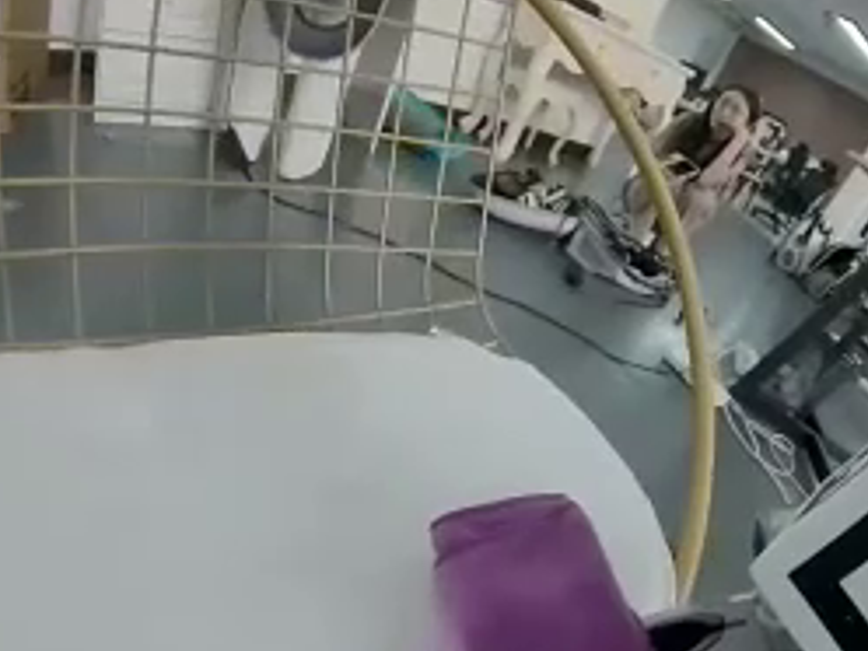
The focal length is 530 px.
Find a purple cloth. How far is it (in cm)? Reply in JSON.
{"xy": [526, 586], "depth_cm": 20.0}
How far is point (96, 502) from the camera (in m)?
0.207
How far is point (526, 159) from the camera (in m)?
2.477
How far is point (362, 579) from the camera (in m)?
0.234
